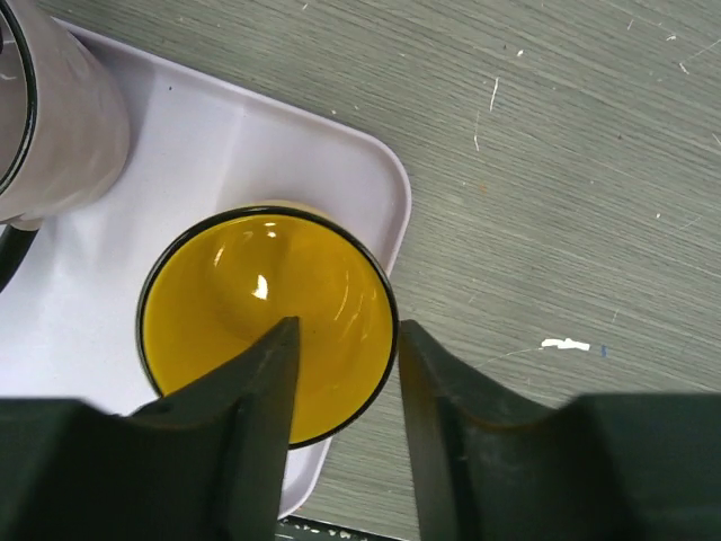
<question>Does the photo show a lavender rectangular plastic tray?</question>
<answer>Yep.</answer>
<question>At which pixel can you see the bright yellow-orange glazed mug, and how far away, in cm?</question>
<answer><259, 304>, 18.1cm</answer>
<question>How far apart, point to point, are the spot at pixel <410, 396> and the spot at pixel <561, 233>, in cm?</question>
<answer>18.3</answer>
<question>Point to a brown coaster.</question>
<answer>Brown coaster not found.</answer>
